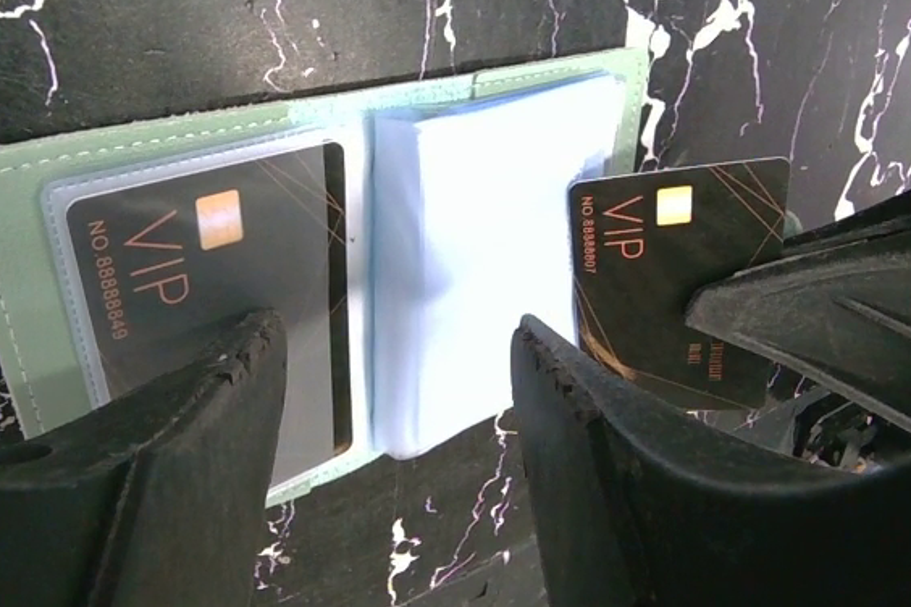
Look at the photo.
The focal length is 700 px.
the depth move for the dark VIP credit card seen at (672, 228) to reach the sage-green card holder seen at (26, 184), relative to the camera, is closer
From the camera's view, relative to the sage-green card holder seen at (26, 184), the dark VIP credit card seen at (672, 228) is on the right.
